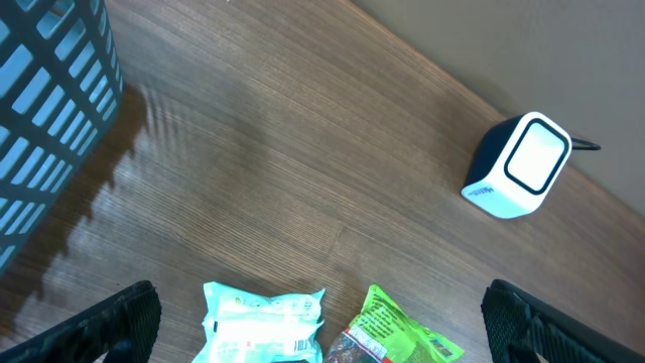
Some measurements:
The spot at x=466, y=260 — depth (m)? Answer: 0.440 m
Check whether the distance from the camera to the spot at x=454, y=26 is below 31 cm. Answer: no
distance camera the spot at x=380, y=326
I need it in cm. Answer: 35.0 cm
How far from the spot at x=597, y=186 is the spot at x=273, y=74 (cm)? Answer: 56.3 cm
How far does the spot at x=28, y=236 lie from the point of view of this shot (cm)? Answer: 28.8 cm
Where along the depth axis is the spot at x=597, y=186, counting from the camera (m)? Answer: 0.549 m
